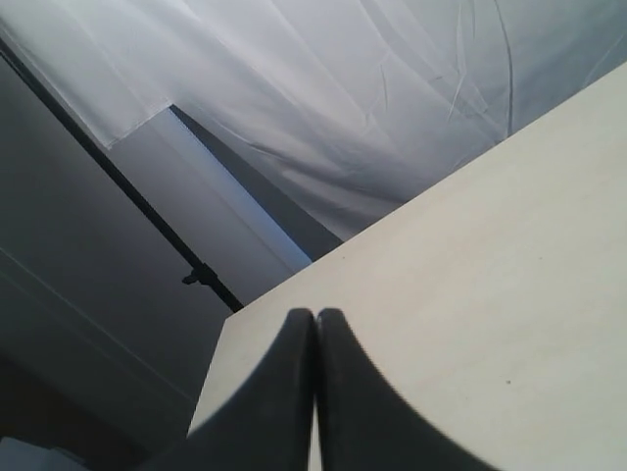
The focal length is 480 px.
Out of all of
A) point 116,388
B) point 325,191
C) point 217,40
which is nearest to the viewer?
point 217,40

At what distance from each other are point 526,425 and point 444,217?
30.8 centimetres

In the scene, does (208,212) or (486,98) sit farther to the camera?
(208,212)

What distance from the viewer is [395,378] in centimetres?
44.3

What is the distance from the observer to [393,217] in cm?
69.2

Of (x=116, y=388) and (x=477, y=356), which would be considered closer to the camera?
(x=477, y=356)

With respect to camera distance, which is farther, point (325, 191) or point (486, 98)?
point (325, 191)

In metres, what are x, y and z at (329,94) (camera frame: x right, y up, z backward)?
(0.029, 0.198, -0.806)

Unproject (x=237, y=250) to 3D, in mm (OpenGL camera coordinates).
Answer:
(-180, -90, -1163)

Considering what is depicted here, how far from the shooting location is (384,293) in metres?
0.56

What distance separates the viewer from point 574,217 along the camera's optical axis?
455mm

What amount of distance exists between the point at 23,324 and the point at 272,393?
4.692 ft

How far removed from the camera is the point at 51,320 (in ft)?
4.11

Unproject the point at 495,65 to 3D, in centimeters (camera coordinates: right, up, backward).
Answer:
(28.1, 22.7, -74.7)

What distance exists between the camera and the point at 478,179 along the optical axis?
2.037 feet

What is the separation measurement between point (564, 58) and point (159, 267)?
90.3cm

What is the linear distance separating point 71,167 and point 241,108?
41.4cm

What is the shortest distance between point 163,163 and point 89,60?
269mm

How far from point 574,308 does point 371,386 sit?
1.166 ft

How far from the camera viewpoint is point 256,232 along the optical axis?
1.15 m

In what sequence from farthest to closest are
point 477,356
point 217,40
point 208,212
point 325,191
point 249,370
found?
point 208,212, point 325,191, point 217,40, point 249,370, point 477,356

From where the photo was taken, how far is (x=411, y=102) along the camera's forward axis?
2.602ft

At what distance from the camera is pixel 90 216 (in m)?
1.06
